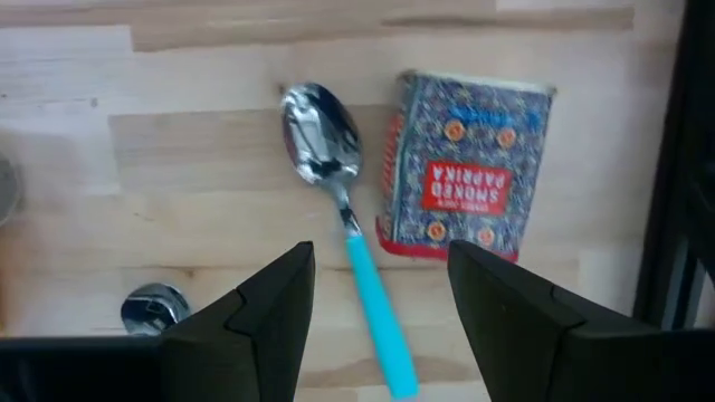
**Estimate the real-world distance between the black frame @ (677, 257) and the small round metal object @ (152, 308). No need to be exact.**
290mm

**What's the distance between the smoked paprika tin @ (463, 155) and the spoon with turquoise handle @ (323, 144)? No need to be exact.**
69mm

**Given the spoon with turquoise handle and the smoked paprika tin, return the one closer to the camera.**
the smoked paprika tin

